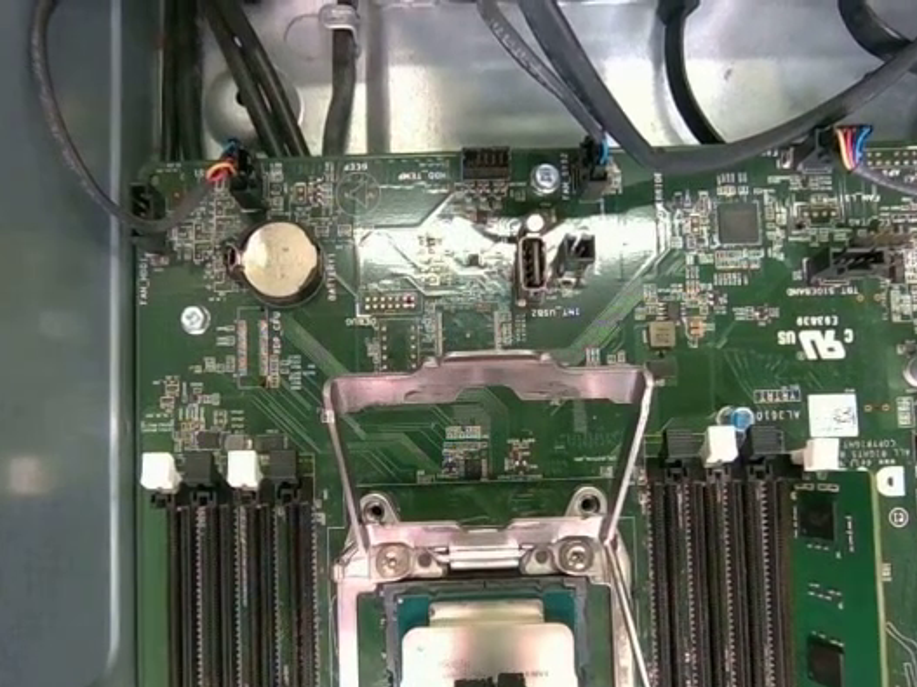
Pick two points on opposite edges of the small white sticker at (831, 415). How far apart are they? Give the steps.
Real size ≈ 1.3 cm
Endpoints: (808, 415), (856, 415)
Size in pixels = 856 − 808 = 48 px
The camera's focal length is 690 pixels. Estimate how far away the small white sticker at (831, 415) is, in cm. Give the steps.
Depth = focal length × real size ÷ size in pixels = 690 × 1.3 ÷ 48 = 18.7 cm
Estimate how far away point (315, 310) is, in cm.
18.3
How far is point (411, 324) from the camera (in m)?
0.183
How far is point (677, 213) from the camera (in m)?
0.186
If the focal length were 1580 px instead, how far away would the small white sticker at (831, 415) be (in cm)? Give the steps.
Depth = focal length × real size ÷ size in pixels = 1580 × 1.3 ÷ 48 = 42.8 cm
